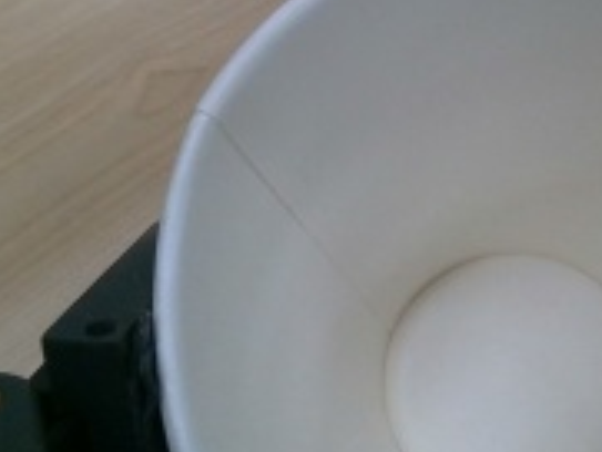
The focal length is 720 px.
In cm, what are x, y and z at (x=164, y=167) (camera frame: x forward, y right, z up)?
(18.9, -3.3, 1.4)

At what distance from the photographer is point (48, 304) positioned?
0.177 metres

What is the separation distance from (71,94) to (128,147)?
0.021 m

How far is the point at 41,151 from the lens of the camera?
7.54 inches

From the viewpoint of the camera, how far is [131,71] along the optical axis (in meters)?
0.199

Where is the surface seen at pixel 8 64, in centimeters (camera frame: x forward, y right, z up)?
(20.1, -7.4, 4.1)

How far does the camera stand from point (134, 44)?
0.665 ft

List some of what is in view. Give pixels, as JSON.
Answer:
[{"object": "cup", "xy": [553, 270]}]

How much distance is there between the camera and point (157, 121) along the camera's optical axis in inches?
7.63

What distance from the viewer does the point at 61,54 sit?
0.202 metres

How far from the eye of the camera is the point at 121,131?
7.60 inches

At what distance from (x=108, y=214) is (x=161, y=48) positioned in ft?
0.160

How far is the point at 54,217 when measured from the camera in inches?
7.28

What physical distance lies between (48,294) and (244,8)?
9.2 centimetres
